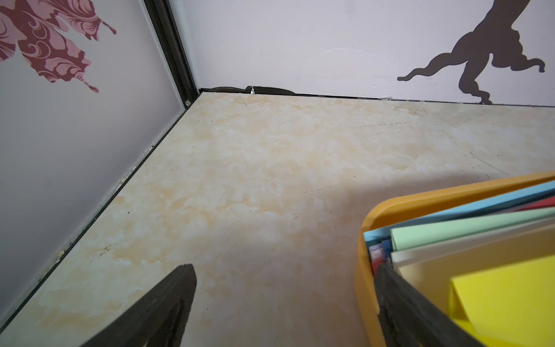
Left or right: which way must the jaws travel to line up with the yellow envelope seen at (x=501, y=300)? Use a full sentence.
With the gripper as reference, the yellow envelope seen at (x=501, y=300) sits to the right.
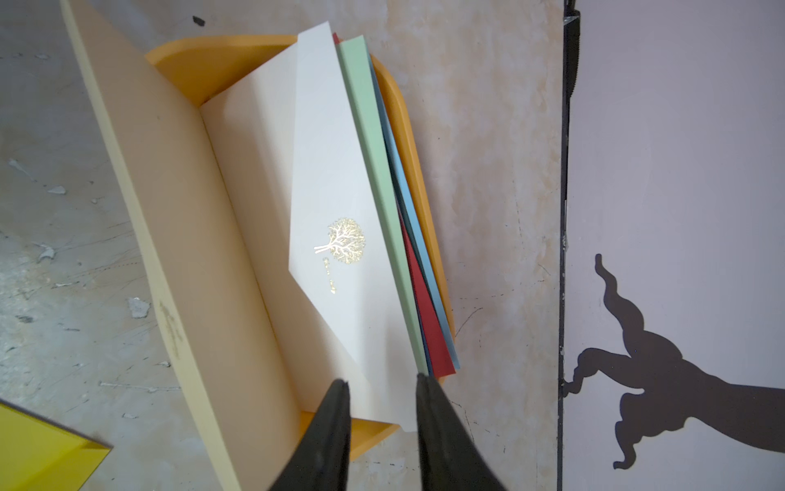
Left or right: which way must the jaws travel to line up with the gold tree emblem seen at (x=347, y=239)? Use a full sentence.
With the gripper as reference, the gold tree emblem seen at (x=347, y=239) sits to the left.
